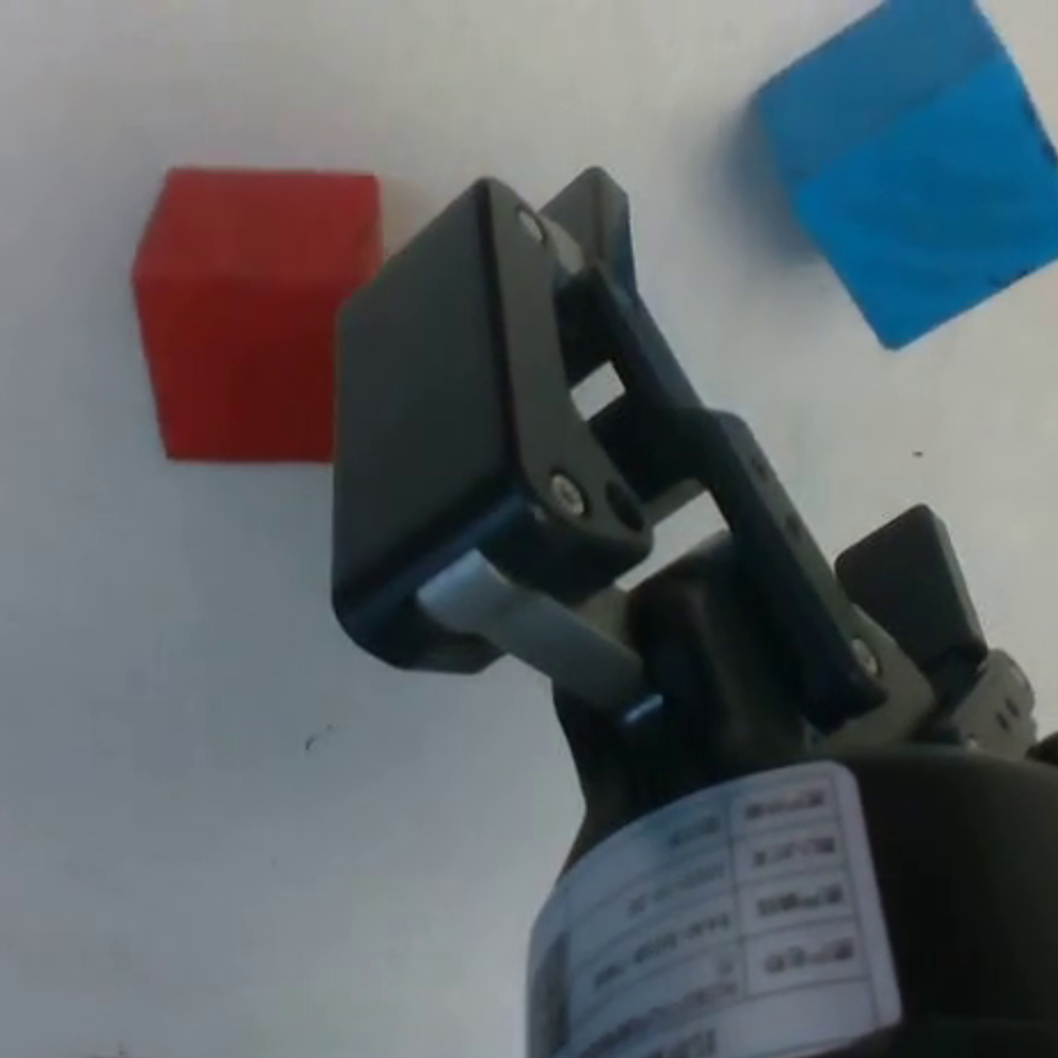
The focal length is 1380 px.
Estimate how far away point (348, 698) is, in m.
0.450
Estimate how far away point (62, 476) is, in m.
0.387
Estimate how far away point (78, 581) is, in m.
0.413
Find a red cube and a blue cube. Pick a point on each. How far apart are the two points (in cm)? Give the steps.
Red cube: pixel (254, 257), depth ≈ 30.0 cm
Blue cube: pixel (924, 177), depth ≈ 28.3 cm
Gap across the image ≈ 14.0 cm
Depth gap = 30.0 - 28.3 = 1.7 cm
Straight-line distance = sqrt(gap across the image^2 + depth gap^2) = sqrt(14.0^2 + 1.7^2) = 14.1 cm
